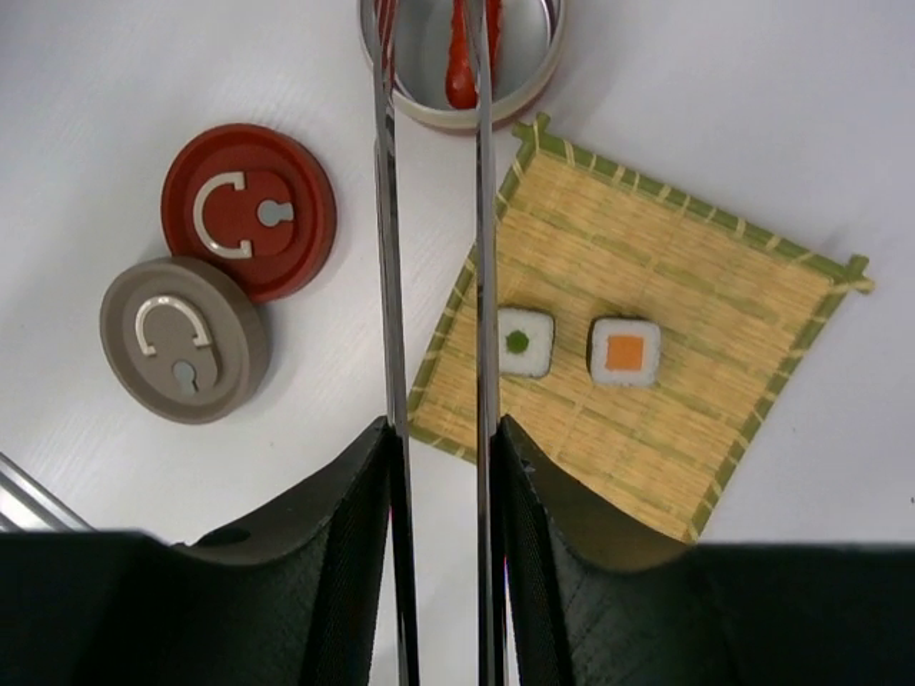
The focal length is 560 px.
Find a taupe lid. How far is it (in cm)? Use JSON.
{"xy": [186, 346], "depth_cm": 37.3}
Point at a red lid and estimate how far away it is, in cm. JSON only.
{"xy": [249, 207], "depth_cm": 36.3}
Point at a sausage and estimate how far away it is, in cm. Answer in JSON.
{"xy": [459, 77], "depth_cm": 31.8}
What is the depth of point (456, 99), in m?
0.322
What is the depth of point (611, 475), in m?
0.370
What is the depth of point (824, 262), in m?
0.318
